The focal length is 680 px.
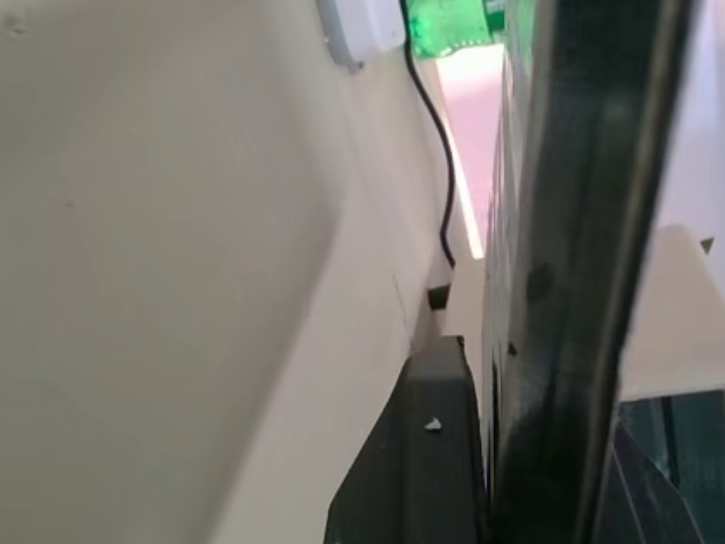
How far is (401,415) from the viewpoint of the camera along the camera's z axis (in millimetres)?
79

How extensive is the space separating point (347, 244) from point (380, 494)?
288mm

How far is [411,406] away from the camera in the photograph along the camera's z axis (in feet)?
0.258

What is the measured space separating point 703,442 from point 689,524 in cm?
34.3

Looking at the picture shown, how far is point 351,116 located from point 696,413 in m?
0.256

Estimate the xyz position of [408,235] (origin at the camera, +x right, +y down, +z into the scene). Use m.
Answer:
(0.033, -0.026, 0.492)

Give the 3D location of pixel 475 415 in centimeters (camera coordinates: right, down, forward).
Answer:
(1.3, 1.6, 7.7)

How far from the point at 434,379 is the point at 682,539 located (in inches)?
1.31

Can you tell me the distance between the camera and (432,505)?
0.215 feet

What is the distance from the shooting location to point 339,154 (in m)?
0.366

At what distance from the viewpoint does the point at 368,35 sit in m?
0.382

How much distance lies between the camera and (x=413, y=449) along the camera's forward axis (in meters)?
0.072

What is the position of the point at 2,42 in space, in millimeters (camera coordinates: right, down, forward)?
(-73, -47, 146)

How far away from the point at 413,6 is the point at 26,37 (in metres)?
0.504

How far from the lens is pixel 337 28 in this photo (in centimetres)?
36.7

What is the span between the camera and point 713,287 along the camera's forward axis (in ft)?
1.320

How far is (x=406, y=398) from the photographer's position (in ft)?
0.265
